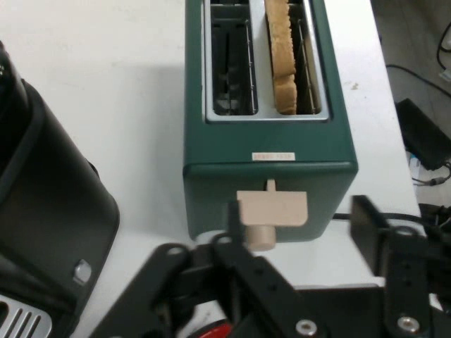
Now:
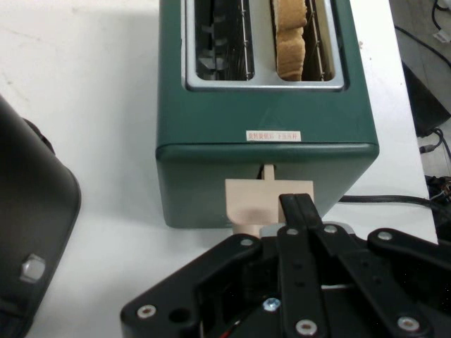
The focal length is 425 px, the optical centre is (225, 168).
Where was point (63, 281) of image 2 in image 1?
[105, 287]
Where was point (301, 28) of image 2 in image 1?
[292, 75]
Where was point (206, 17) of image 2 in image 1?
[222, 68]
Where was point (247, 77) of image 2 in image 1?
[253, 113]
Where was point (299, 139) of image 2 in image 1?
[294, 159]
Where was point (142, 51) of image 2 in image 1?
[169, 96]
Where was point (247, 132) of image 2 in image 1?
[253, 153]
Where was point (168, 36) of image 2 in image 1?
[191, 83]
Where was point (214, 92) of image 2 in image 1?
[227, 124]
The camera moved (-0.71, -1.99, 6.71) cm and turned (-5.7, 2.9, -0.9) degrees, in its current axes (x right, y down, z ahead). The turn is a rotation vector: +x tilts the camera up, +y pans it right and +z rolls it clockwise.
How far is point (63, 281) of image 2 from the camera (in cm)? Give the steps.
Same point in image 1: (105, 287)
Lens distortion: small
With the camera's turn undone = (105, 287) rotated by (5.7, -2.9, 0.9) degrees = (83, 242)
Shift in y = 242 - 281 = -39 px
Pixels from centre = 242 - 168 = 74 px
Depth = (focal length * move down - pixels from centre * move ahead) / shift = (425 * (-1.99) - 74 * 6.71) / (-39) = (-845.75 - 496.54) / (-39) = -1342.29 / (-39) = 34.4 cm
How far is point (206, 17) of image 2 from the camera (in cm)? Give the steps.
Same point in image 1: (222, 68)
Lens distortion: small
With the camera's turn undone = (222, 68) rotated by (5.7, -2.9, 0.9) degrees = (202, 22)
Shift in y = 22 - 17 = 5 px, too small to triangulate
Depth ~ 35.3 cm
